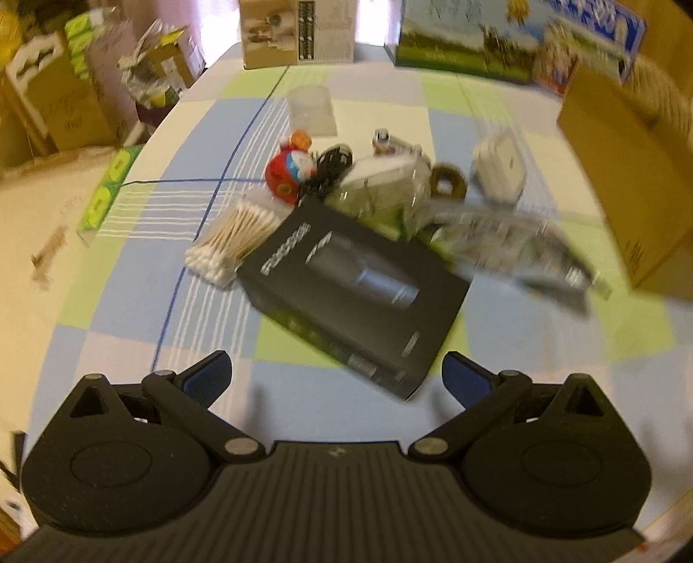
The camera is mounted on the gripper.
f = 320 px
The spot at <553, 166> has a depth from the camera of 0.362 metres.
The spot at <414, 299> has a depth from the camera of 0.196 metres.
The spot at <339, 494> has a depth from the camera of 0.047 metres.
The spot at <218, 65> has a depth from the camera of 0.486 metres.
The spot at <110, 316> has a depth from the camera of 0.236 metres.
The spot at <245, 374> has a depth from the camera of 0.216 metres.
